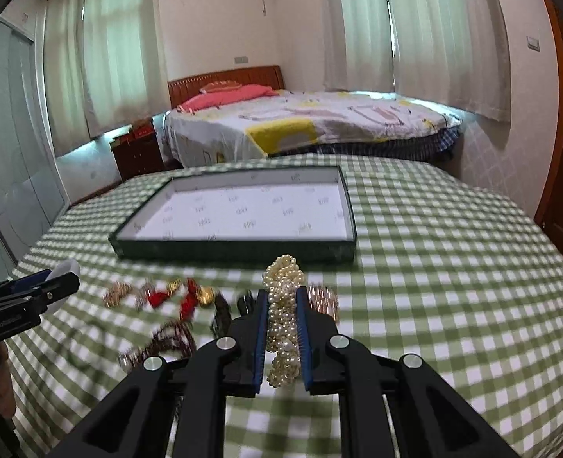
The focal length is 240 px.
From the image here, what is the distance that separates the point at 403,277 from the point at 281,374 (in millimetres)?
175

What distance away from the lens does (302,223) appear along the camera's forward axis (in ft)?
1.04

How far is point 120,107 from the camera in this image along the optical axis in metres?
1.75

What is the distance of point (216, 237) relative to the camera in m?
0.31

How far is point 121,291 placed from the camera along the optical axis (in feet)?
0.77

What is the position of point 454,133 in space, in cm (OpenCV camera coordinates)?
(103.2, -58.1, 106.6)

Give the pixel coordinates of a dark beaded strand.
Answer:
[171,339]

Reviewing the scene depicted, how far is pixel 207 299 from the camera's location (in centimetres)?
21.7

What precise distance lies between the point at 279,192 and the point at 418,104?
1445mm

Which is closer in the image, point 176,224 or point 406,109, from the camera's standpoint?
point 176,224

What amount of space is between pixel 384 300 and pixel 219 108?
1808 mm

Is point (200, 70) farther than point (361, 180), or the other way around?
point (200, 70)

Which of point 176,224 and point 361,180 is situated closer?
point 176,224

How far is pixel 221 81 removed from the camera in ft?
7.26

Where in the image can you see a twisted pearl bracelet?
(282, 320)

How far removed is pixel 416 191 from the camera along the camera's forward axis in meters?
0.37

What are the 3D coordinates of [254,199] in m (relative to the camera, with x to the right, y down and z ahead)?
(-0.044, -0.048, 0.387)

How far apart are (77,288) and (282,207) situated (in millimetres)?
286

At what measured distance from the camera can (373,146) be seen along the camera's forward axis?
822 mm
